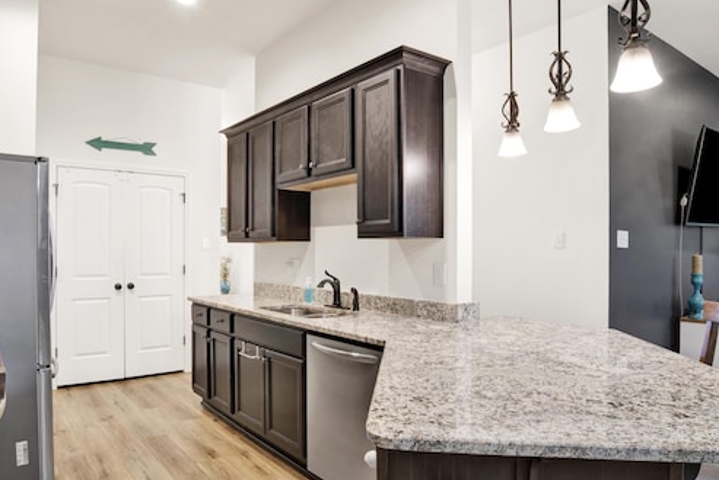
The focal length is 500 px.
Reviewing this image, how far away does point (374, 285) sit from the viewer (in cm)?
328

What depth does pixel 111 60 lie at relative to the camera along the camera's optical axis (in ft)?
15.3

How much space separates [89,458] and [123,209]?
2548 millimetres

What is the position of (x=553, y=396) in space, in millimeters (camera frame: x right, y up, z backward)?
(491, -399, -1311)

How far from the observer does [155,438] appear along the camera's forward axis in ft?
10.8

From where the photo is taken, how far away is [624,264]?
3.72 metres

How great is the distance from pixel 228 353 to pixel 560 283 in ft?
8.09

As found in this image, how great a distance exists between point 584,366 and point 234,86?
15.6 ft

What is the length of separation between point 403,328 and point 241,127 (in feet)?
7.89

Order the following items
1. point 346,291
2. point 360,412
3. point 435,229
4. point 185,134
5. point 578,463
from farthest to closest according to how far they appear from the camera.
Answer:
point 185,134 → point 346,291 → point 435,229 → point 360,412 → point 578,463

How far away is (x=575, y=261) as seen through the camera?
3.75 metres

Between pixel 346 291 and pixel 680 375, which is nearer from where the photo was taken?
pixel 680 375

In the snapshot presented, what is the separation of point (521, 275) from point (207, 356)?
8.28ft

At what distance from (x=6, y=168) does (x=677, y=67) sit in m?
5.02

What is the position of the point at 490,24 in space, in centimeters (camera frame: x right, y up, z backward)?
(98, 162, -394)

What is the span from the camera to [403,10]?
3.16 meters

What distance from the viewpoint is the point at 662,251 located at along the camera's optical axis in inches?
165

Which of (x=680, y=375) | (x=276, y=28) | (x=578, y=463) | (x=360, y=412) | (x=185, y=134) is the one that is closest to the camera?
(x=578, y=463)

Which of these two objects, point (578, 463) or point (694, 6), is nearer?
point (578, 463)

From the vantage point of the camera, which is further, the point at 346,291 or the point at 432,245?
the point at 346,291

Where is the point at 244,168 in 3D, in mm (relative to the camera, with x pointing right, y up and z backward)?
(-938, 576, -4046)

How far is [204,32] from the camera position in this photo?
4.16 m

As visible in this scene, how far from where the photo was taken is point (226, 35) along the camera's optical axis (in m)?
4.22
